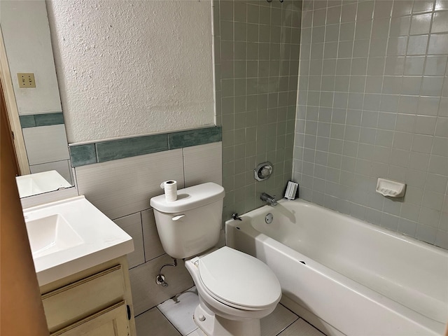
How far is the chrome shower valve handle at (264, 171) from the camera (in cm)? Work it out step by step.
Edge pixels: (263, 162), (263, 180)
Physical size ≈ 13.1 cm
Apparent size = 180 - 162 = 18 px
Focal length ≈ 310 px
Distance = focal length · physical size / apparent size = 310 · 13.1 / 18 = 225.6 cm
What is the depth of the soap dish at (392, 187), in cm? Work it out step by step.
Edge pixels: (376, 185), (405, 192)
Physical size ≈ 18.1 cm
Apparent size = √((405 - 376)² + (192 - 185)²) = 30 px
Distance = focal length · physical size / apparent size = 310 · 18.1 / 30 = 187.0 cm
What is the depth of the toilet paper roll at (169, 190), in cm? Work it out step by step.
Edge pixels: (168, 180), (168, 201)
Physical size ≈ 11.0 cm
Apparent size = 201 - 180 = 21 px
Distance = focal length · physical size / apparent size = 310 · 11.0 / 21 = 162.4 cm
